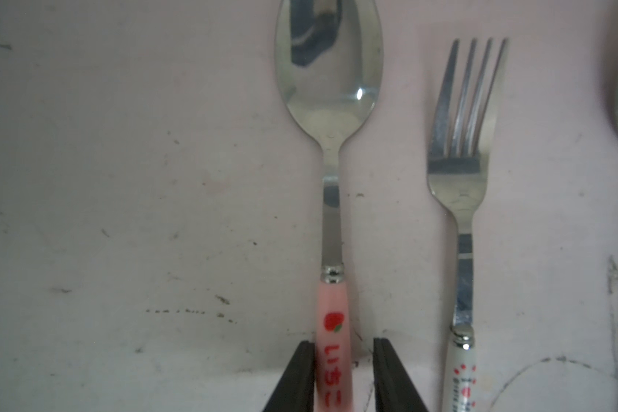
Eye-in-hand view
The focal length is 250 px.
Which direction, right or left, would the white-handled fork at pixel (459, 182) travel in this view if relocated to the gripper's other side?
left

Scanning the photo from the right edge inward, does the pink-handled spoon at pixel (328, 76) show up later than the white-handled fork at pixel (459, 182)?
yes

